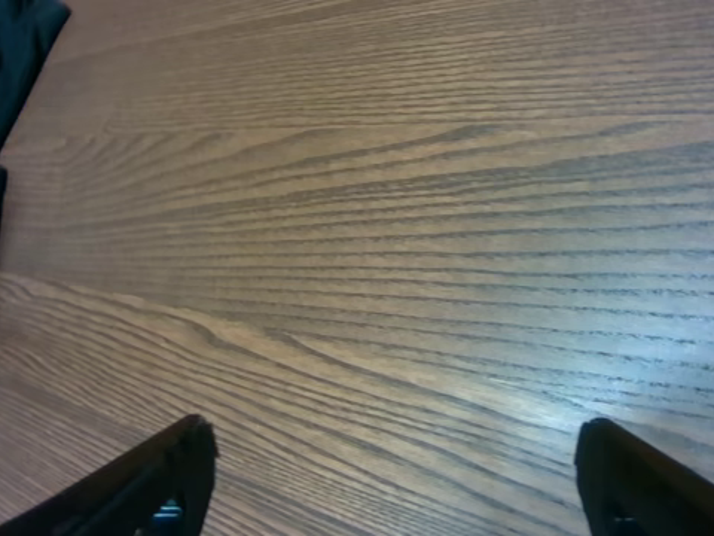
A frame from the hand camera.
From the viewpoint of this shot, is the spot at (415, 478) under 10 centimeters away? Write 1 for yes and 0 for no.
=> 0
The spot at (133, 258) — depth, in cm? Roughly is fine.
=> 34 centimeters
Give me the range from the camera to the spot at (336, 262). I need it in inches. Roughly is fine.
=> 10 inches
